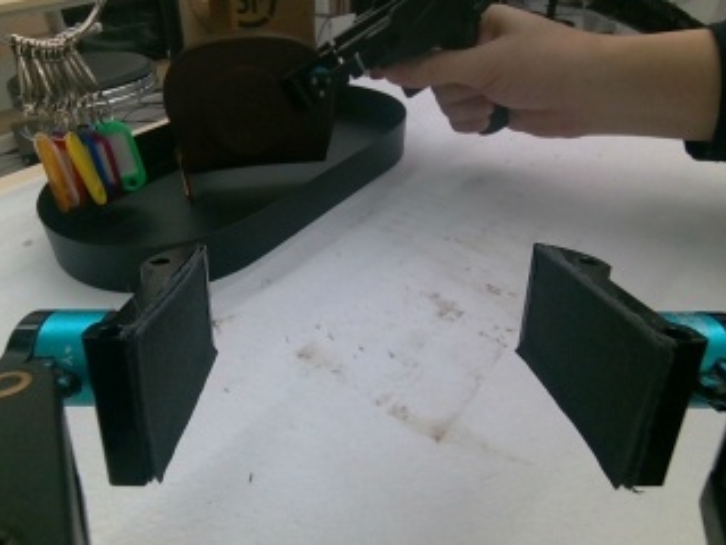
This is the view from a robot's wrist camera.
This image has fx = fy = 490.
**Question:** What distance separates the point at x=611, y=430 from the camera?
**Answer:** About 8.2 centimetres

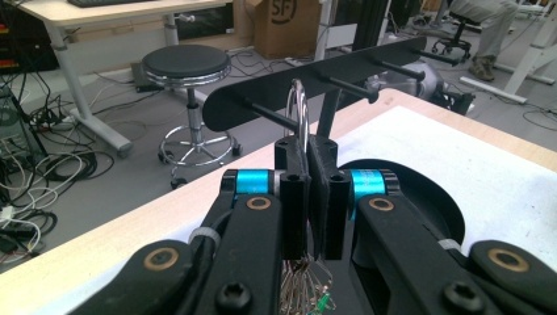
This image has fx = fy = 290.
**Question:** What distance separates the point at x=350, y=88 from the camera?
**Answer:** About 17.9 centimetres

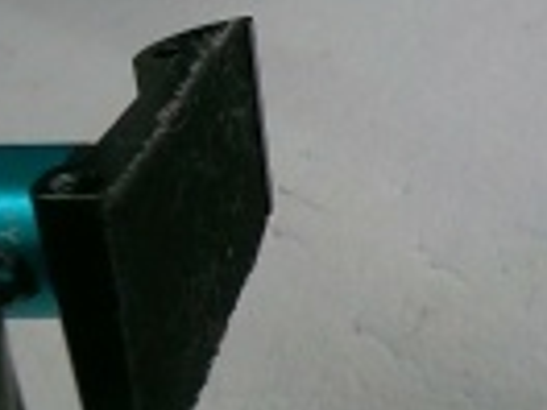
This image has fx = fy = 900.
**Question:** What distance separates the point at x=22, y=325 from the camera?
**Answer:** About 19.0 centimetres

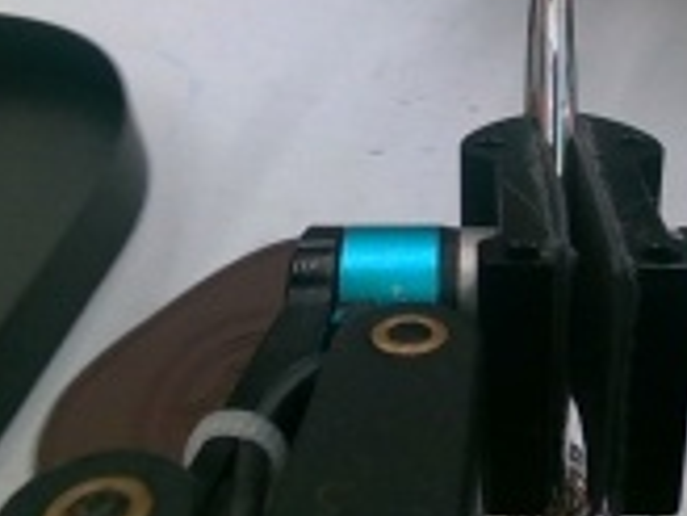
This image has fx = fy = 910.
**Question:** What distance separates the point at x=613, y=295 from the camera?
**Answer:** About 8.1 centimetres

